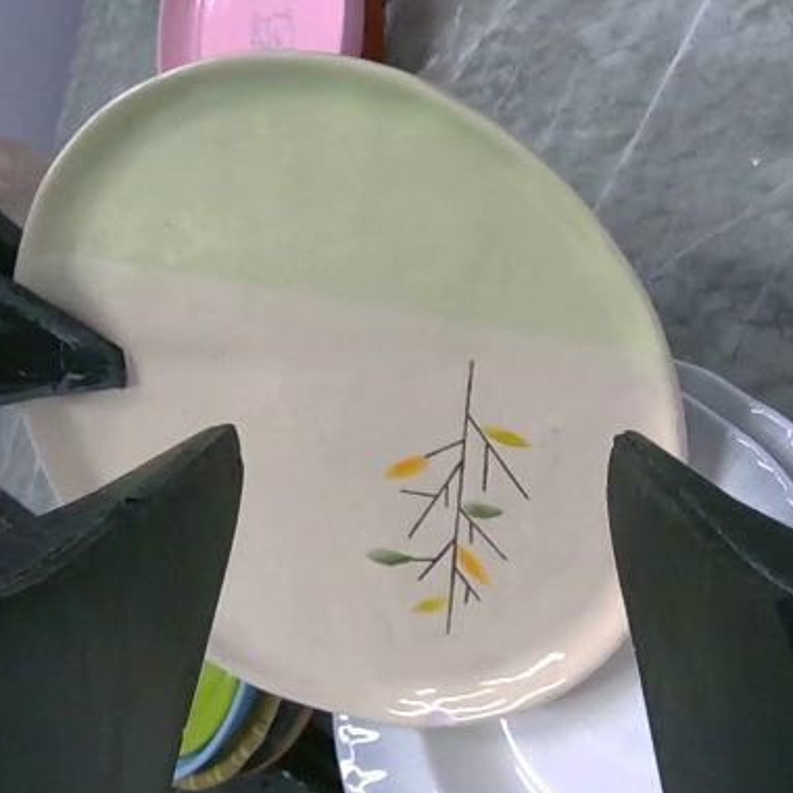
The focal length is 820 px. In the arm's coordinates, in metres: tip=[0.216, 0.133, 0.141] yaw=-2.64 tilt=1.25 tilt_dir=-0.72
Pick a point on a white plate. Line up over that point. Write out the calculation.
White plate: at (560, 777)
Going straight down, the gripper lands at: (773, 481)
Gap right in the image ≈ -0.069 m
Gap up in the image ≈ -0.091 m
Image right, in the arm's axes = (cos(yaw), sin(yaw)) = (cos(-2.64), sin(-2.64)) = (-0.877, -0.481)
Image up, in the arm's axes = (-sin(yaw), cos(yaw)) = (0.481, -0.877)
Move = gap right × image right + gap up × image up = -0.069 × (-0.877, -0.481) + (-0.091) × (0.481, -0.877) = (0.017, 0.113) m
Target = tip + move = (0.216, 0.133) + (0.017, 0.113) = (0.233, 0.246) m
Distance to move = √(0.017² + 0.113²) = 0.114 m
Lined up before the move (within 0.02 m)? 0.114 ≥ 0.02, so no
